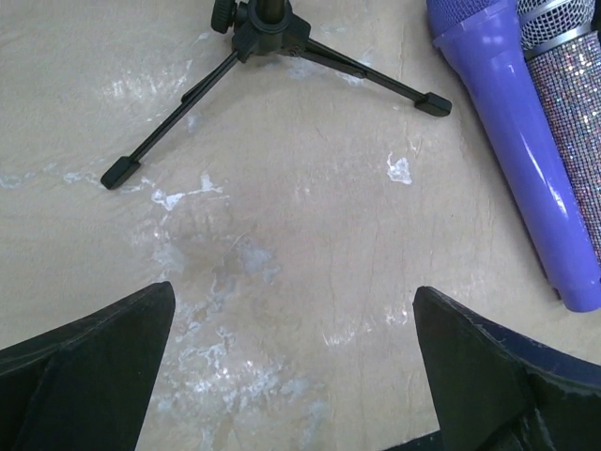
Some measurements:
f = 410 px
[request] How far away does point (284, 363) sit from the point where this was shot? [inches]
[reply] about 10 inches
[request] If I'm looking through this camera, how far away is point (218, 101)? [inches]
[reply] about 10 inches
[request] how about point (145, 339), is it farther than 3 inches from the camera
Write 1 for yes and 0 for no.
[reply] 1
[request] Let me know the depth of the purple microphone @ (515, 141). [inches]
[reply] about 10 inches
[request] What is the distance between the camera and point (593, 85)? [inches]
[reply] about 9 inches
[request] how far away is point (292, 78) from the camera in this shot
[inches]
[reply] about 10 inches
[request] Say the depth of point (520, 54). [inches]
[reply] about 9 inches
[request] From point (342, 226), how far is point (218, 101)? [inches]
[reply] about 4 inches
